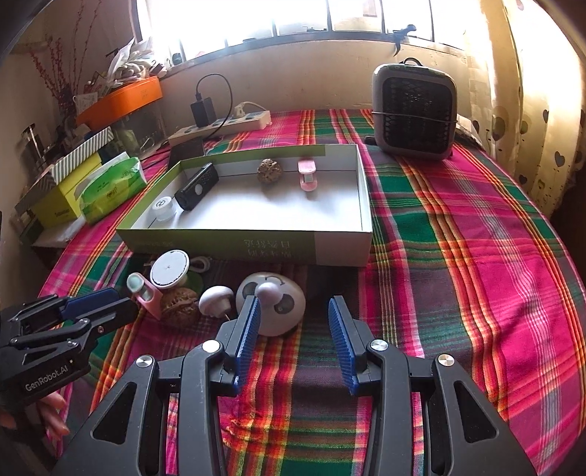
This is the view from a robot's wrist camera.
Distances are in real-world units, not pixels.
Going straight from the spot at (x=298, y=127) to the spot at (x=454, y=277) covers 15.4 inches.
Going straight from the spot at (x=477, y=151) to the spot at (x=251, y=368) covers 19.0 inches.
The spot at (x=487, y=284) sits 5.2 inches from the camera.
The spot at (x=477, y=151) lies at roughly 12.0 inches from the camera.
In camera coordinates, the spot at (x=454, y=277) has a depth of 5.6 inches.
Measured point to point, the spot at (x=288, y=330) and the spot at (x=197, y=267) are 3.8 inches apart.
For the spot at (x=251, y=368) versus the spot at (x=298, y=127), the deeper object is the spot at (x=298, y=127).
